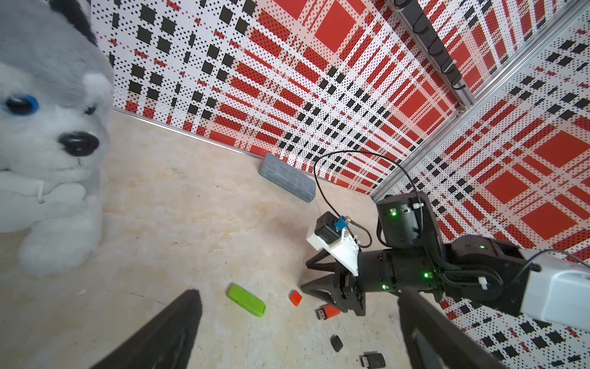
Query: Can you tell if point [172, 216] is closer to the camera than point [126, 354]? True or false?
Result: False.
Query: Depth estimate for point [506, 144], please.
Result: Roughly 63.4cm.
Query: Compute the depth of the cap @ [296, 297] in camera coordinates.
Result: Roughly 34.7cm.
Query: Can you tell how far the red drive @ [328, 311] is from the camera?
Result: Roughly 36.3cm.
Query: Which of point [310, 47] or point [532, 148] is the shorter distance from the camera?
Result: Point [310, 47].
Query: What's the distance to point [477, 176] from the camera position?
Result: Roughly 67.4cm.
Query: distance point [310, 47] and the red drive @ [328, 311]
Result: Roughly 50.7cm.
